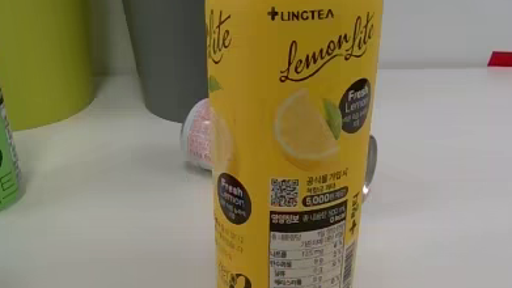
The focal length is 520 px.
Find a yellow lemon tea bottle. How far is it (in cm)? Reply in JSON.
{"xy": [293, 20], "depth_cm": 15.7}
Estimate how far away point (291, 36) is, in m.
0.16
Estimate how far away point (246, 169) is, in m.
0.19
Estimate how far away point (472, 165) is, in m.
0.40
